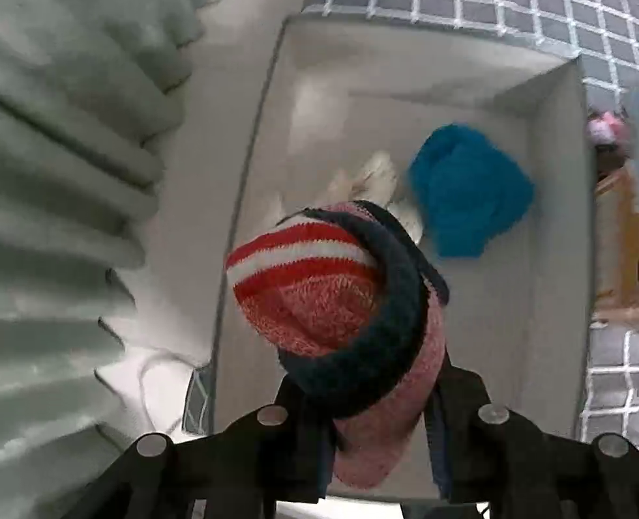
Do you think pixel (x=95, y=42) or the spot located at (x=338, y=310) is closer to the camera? The closer one is the spot located at (x=338, y=310).
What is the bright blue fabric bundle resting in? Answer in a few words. An open grey-white box
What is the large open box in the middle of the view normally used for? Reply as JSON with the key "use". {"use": "holding or storing things"}
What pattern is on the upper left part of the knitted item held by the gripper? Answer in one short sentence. It has red and white stripes.
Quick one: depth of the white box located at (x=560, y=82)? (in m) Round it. The white box located at (x=560, y=82) sits about 0.23 m away.
